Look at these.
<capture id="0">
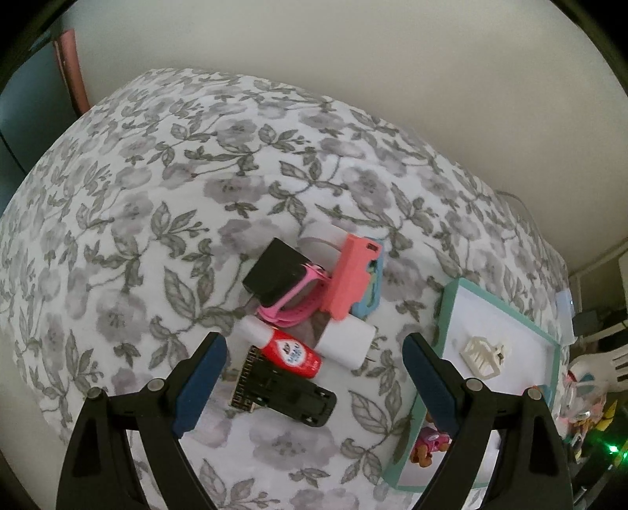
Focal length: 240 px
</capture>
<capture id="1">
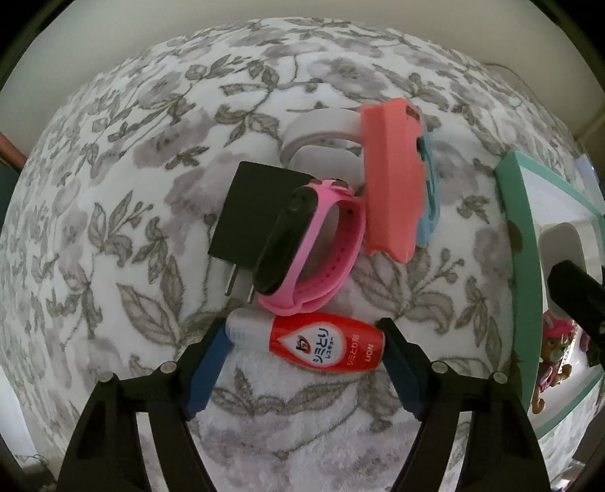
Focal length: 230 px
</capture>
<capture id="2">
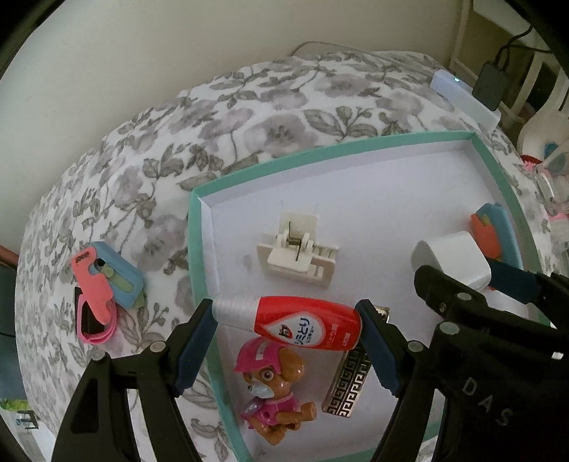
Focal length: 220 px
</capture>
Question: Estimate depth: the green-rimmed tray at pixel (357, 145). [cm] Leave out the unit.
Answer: 16.7

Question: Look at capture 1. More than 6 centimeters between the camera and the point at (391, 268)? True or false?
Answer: true

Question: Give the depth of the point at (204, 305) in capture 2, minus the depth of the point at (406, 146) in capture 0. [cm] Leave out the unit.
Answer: -25.1

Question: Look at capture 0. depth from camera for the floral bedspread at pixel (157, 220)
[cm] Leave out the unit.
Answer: 23.1

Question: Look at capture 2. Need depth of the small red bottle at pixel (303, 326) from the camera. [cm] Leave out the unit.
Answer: 9.7

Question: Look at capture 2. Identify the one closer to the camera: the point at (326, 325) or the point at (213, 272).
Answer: point at (326, 325)

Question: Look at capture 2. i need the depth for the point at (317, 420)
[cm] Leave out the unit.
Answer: 11.7

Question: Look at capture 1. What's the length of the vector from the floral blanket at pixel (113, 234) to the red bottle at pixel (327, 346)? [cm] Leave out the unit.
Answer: 17.1

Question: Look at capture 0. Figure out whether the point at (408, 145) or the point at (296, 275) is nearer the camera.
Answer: point at (296, 275)

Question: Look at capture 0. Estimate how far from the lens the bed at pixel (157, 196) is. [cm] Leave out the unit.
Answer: 24.2

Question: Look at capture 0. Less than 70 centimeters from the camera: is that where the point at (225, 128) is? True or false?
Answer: true

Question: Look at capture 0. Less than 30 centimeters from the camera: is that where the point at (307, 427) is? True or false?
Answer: true

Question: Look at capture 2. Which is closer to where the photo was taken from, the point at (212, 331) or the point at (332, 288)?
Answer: point at (212, 331)

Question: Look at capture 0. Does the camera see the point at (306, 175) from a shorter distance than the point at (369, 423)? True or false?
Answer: false

